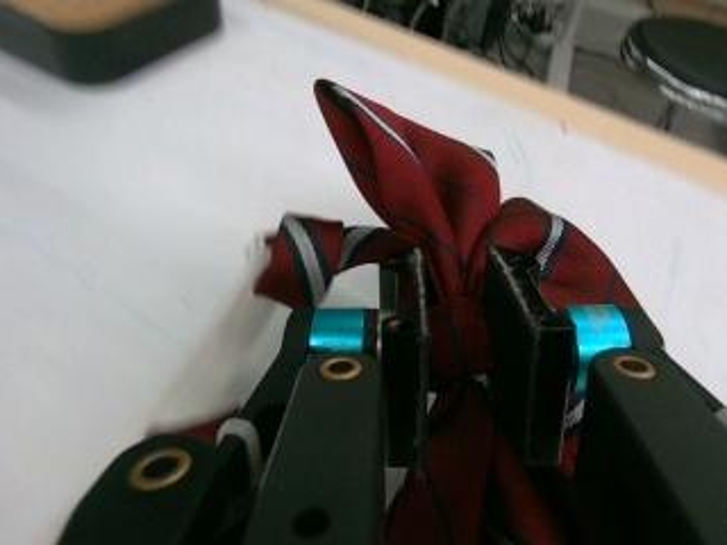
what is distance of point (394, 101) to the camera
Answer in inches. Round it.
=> 10 in
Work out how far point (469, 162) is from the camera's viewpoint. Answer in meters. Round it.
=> 0.11 m
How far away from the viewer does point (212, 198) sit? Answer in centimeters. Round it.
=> 20 cm
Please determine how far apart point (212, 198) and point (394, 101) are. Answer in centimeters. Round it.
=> 11 cm
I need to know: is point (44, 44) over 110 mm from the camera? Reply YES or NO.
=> YES
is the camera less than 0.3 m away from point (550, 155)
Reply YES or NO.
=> YES
